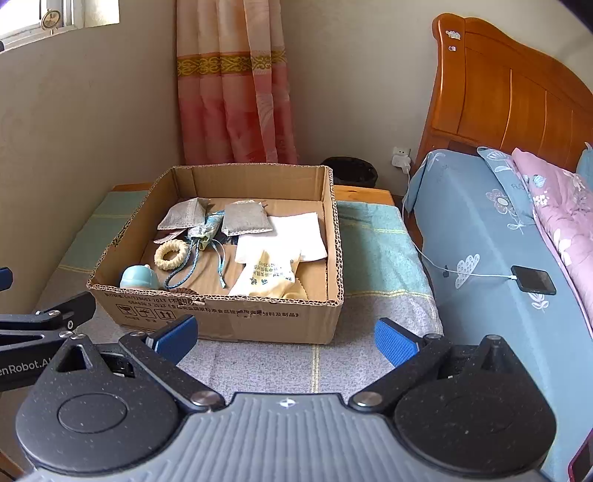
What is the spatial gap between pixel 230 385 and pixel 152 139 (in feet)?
2.150

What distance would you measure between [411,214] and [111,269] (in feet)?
3.733

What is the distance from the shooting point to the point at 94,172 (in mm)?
425

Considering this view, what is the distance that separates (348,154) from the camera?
4.001 feet

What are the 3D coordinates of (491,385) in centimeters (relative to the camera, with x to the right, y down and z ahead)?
(5.3, 3.4, 5.1)

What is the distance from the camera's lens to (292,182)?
1.357 feet

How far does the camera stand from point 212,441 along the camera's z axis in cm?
4.3

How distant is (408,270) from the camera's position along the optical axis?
34.8 cm

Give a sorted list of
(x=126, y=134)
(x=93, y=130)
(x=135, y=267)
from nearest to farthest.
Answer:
(x=135, y=267) → (x=93, y=130) → (x=126, y=134)

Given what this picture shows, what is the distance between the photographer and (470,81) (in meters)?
0.743

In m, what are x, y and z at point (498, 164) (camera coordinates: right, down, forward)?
(0.801, -0.345, 0.784)

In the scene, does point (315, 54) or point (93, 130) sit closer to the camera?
point (93, 130)

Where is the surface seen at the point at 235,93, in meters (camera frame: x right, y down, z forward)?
(-0.152, -0.471, 0.697)

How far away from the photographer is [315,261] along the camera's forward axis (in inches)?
12.99

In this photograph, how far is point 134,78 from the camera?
473mm

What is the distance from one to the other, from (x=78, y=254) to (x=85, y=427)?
1.442ft

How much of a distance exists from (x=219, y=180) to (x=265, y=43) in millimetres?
546

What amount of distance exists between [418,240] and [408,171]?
370 mm

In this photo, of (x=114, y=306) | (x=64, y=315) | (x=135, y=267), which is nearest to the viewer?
(x=64, y=315)

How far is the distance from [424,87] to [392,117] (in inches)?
8.58

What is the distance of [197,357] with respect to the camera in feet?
0.864

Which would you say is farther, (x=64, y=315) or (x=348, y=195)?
(x=348, y=195)
